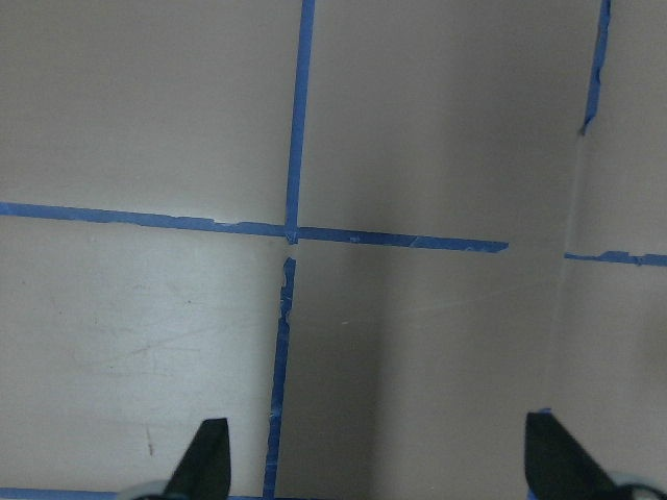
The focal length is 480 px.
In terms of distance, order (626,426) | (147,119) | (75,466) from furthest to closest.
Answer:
1. (626,426)
2. (75,466)
3. (147,119)

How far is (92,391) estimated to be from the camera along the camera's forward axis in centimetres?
40.2

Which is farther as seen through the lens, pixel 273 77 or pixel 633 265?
pixel 633 265

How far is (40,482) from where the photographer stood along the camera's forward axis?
408 millimetres

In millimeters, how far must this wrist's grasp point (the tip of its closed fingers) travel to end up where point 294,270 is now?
253

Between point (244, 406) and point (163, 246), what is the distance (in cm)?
15.2

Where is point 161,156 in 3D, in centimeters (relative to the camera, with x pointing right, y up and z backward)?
(-14.0, 7.6, -38.5)

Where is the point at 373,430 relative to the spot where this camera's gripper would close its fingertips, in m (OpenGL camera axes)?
(0.021, -0.101, -0.267)

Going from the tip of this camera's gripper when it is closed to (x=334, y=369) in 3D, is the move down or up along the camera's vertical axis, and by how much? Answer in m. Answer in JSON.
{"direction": "down", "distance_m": 0.044}

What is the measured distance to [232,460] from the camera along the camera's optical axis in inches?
16.53

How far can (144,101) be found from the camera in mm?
379

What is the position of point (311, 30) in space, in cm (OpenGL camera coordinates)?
(-2.0, 17.6, -38.3)

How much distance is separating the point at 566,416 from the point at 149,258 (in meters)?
0.394

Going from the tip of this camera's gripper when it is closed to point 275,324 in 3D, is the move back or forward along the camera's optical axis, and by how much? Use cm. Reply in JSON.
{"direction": "forward", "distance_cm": 24.9}

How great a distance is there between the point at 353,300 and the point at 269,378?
0.099 meters

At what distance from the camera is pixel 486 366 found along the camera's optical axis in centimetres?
43.0

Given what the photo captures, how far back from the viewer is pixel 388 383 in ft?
1.390

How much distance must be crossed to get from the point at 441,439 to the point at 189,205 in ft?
0.983

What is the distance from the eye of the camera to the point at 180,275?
39.7 cm

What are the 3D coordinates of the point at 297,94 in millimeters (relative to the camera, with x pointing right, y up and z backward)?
(-31, 127, -388)

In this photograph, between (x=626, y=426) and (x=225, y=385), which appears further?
(x=626, y=426)

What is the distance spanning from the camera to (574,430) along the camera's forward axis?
0.445 m

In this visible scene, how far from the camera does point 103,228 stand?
38.8 centimetres

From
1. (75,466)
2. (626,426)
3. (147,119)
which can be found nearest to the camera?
(147,119)

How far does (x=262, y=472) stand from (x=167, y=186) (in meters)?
0.258

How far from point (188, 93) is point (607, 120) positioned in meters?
0.350

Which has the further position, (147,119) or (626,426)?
(626,426)
